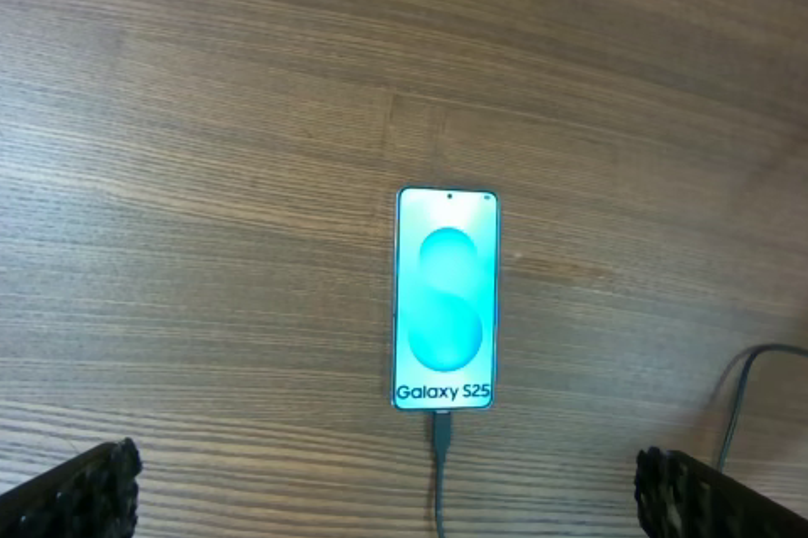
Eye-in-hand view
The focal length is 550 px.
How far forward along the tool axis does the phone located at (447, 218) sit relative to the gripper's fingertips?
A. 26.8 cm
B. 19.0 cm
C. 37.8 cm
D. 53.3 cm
A. 26.8 cm
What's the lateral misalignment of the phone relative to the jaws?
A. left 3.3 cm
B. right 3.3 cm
B. right 3.3 cm
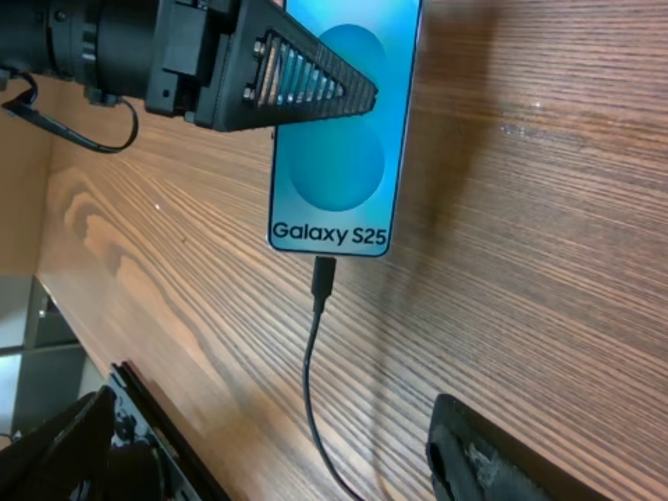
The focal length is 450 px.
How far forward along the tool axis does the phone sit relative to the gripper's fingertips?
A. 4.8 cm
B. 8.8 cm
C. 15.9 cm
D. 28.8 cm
C. 15.9 cm
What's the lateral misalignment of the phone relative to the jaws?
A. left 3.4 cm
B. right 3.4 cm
B. right 3.4 cm
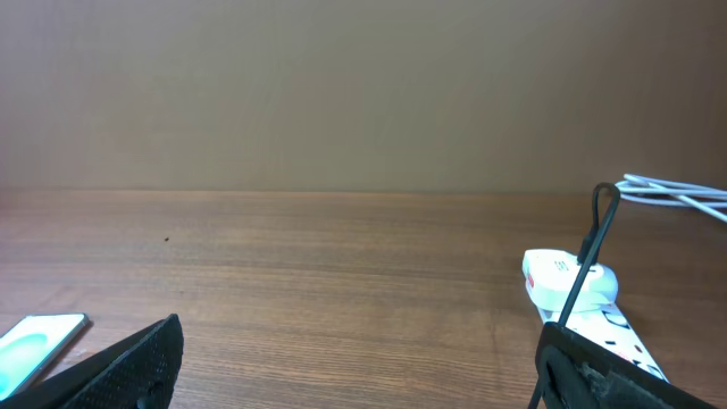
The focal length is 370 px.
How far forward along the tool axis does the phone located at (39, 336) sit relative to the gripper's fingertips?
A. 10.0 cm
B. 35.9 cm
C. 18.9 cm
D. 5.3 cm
C. 18.9 cm
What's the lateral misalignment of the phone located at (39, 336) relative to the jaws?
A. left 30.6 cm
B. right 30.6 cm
A. left 30.6 cm
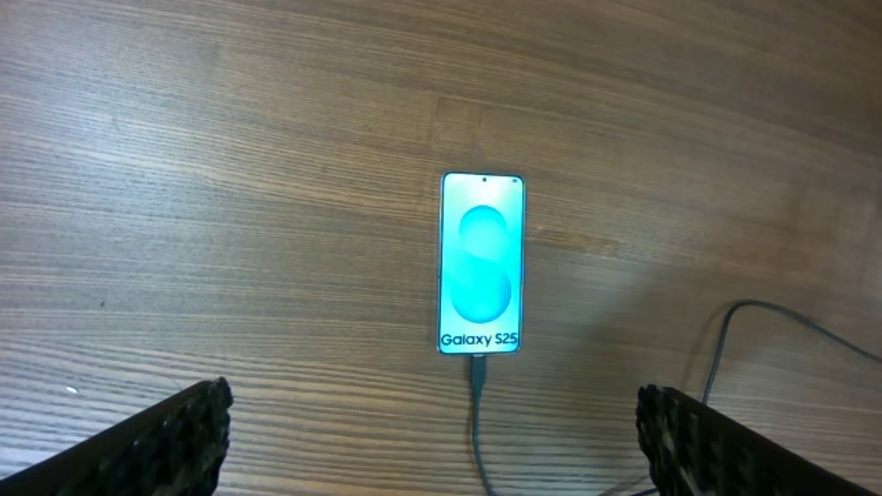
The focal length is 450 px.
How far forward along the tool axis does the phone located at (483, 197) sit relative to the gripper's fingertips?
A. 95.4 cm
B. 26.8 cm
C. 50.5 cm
B. 26.8 cm
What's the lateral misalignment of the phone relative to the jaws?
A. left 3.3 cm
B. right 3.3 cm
B. right 3.3 cm
